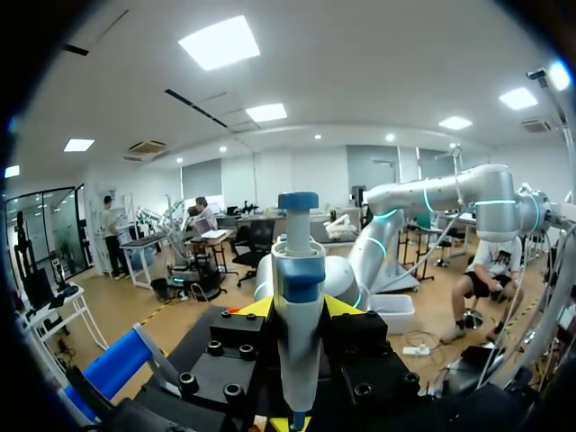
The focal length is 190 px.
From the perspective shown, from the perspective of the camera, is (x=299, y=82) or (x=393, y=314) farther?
(x=299, y=82)

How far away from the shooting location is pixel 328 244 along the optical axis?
180.8 centimetres

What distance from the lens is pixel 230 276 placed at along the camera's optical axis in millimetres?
2895

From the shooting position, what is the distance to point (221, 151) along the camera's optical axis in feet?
14.82

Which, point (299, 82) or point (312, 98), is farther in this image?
point (312, 98)

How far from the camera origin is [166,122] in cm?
219.0

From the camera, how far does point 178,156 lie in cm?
397.1

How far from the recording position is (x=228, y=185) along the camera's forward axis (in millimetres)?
5345

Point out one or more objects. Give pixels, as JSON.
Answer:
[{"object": "pipette", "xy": [299, 314]}]

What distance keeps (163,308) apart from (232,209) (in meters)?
3.72

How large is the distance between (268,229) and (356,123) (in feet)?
8.99

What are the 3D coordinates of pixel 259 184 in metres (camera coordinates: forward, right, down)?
(5.271, -1.069, -1.173)

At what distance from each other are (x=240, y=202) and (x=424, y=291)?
16.407 feet

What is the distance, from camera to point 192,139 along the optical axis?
3.35 m

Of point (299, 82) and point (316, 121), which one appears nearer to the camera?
point (299, 82)

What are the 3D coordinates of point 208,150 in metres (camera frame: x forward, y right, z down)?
(4.184, -2.240, -1.881)

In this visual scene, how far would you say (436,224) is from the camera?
3110 mm

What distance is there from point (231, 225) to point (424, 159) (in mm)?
6057
